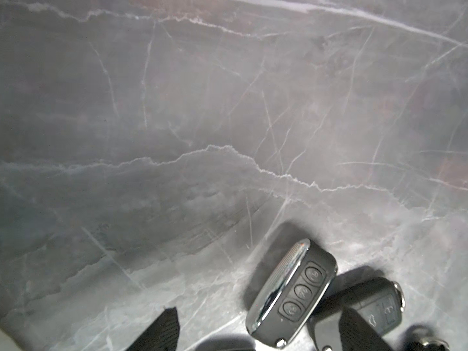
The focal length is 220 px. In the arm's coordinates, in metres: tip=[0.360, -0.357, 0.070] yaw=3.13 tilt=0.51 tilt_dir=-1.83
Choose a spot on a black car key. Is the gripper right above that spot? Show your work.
Black car key: pixel (289, 295)
Where the gripper would land: (253, 276)
Gap right in the picture ≈ 0.021 m
Gap up in the picture ≈ -0.008 m
Picture right, in the arm's axes = (cos(yaw), sin(yaw)) = (cos(3.13), sin(3.13)) = (-1.000, 0.012)
Picture up, in the arm's axes = (-sin(yaw), cos(yaw)) = (-0.012, -1.000)
Move = gap right × picture right + gap up × picture up = 0.021 × (-1.000, 0.012) + (-0.008) × (-0.012, -1.000) = (-0.021, 0.008) m
Target = tip + move = (0.360, -0.357) + (-0.021, 0.008) = (0.339, -0.349) m
Length of the move = √((-0.021)² + 0.008²) = 0.022 m
Lined up (within 0.02 m)? 0.022 ≥ 0.02, so no
